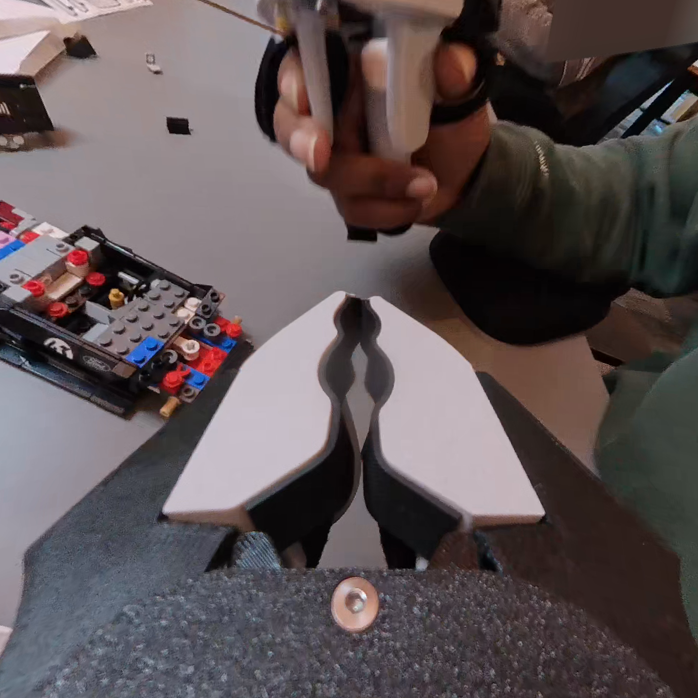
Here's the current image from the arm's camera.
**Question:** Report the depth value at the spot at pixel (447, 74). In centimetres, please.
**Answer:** ~13.8 cm

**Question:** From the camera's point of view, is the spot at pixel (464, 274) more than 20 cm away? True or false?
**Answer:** true

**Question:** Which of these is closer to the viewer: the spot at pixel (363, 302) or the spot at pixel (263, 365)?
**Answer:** the spot at pixel (263, 365)

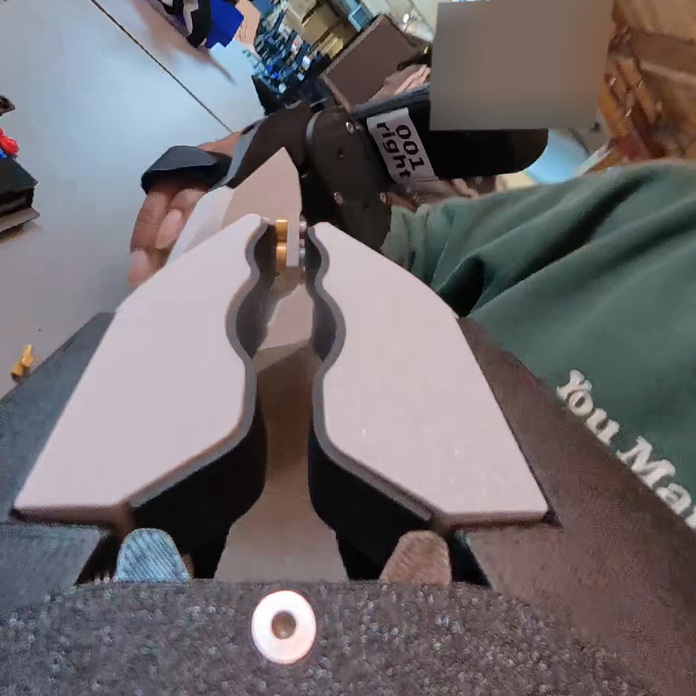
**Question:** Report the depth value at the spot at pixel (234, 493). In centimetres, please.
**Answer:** ~7.4 cm

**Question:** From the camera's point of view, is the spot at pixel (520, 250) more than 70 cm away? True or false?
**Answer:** false

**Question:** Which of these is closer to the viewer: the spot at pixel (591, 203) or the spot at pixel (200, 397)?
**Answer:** the spot at pixel (200, 397)

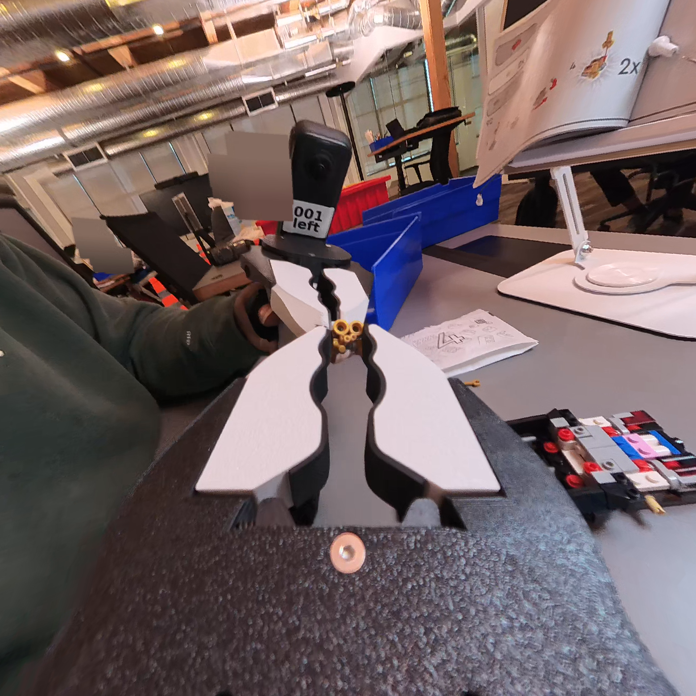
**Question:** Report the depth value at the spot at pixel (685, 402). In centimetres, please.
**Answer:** ~20.0 cm

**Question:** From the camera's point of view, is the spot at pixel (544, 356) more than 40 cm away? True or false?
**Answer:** false

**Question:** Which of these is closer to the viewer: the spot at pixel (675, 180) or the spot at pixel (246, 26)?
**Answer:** the spot at pixel (675, 180)

